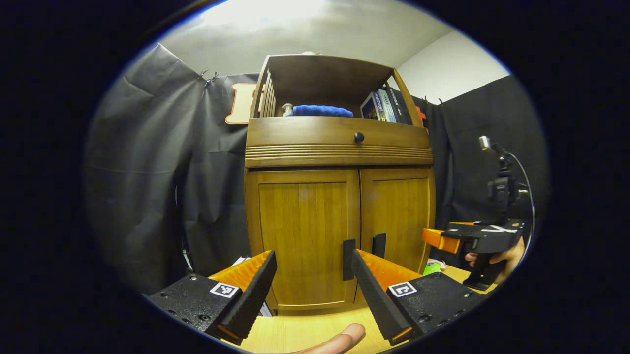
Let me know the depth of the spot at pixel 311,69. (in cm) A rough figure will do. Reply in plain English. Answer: Measured from the camera, the spot at pixel 311,69 is 53 centimetres away.
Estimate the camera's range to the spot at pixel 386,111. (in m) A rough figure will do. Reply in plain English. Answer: The spot at pixel 386,111 appears at a camera distance of 0.52 metres.
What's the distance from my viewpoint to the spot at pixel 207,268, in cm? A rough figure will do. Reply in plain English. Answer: The camera sees the spot at pixel 207,268 at a depth of 51 centimetres.
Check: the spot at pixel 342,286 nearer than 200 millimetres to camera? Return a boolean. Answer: false
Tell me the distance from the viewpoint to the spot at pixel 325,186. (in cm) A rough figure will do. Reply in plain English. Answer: Looking through the camera, the spot at pixel 325,186 is about 35 centimetres away.
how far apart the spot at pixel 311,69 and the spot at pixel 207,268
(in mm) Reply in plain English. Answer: The actual distance between the spot at pixel 311,69 and the spot at pixel 207,268 is close to 1150 millimetres.
